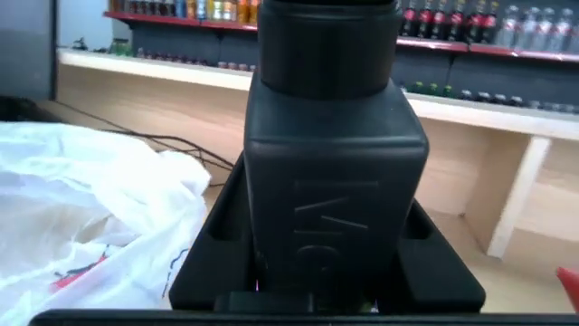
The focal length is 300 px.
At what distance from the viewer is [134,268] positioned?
183 millimetres

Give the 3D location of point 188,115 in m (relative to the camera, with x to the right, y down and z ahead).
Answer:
(-0.185, -0.092, 0.561)

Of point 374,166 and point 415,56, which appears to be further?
point 415,56

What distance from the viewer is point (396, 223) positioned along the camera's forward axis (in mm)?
65

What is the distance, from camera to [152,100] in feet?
1.873

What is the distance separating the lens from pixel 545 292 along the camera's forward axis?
318mm

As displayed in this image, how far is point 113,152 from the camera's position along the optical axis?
1.032 feet

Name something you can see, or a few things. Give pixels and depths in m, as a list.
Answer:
- black bottle (335, 163): 0.055 m

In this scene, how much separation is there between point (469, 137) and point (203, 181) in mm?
385

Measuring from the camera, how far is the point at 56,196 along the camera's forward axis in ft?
1.007

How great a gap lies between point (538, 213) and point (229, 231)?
528 mm

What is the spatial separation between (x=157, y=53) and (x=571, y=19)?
2436 mm

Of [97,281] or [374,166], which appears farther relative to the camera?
[97,281]

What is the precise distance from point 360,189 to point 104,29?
286.0 centimetres

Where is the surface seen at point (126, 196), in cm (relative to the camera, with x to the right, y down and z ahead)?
(-16.7, 3.4, 30.9)

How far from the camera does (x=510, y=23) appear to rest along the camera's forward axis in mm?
1620

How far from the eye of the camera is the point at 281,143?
0.054 metres

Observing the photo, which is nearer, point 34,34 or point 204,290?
point 204,290
